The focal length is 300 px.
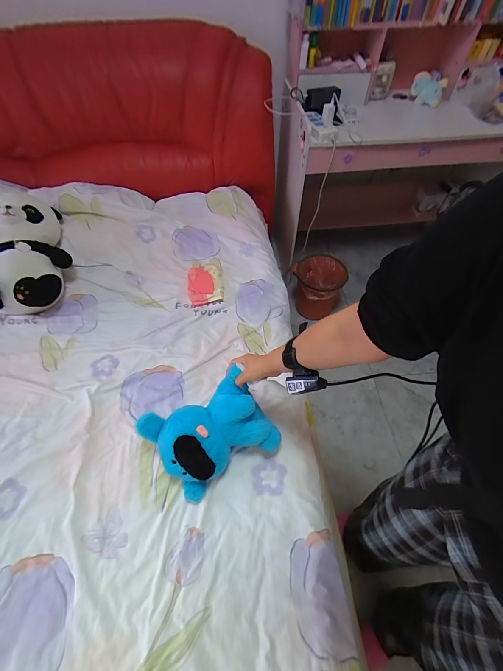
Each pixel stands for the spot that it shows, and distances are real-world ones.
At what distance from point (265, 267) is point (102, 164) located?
789 millimetres

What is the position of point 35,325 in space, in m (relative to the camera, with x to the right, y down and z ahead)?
(-0.684, -0.032, 0.956)

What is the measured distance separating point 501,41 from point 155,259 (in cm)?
155.9

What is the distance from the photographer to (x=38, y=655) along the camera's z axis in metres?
0.54

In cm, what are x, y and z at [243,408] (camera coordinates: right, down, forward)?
(-1.8, 15.7, 64.7)

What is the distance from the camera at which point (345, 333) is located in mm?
413

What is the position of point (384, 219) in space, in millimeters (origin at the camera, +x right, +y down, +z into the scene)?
(735, -639, 1663)

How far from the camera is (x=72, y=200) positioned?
115.2 cm

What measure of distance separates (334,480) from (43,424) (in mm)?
959

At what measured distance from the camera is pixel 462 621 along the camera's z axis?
1.550 ft

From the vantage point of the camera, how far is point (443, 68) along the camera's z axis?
1201mm

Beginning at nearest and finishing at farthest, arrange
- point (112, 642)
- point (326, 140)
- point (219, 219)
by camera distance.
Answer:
point (112, 642), point (326, 140), point (219, 219)

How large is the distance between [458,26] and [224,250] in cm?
119.7

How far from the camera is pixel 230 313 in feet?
3.28

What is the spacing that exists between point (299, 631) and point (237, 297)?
0.84 metres

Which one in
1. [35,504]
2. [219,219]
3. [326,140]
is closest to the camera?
[35,504]

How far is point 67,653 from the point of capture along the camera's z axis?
1.776ft

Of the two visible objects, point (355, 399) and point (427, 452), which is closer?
point (427, 452)

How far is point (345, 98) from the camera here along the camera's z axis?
1.19 m

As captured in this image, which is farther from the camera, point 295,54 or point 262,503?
point 295,54

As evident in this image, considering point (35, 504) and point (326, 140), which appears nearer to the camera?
point (35, 504)

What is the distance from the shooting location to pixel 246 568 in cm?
61.1

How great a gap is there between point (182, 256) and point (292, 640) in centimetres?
110.2
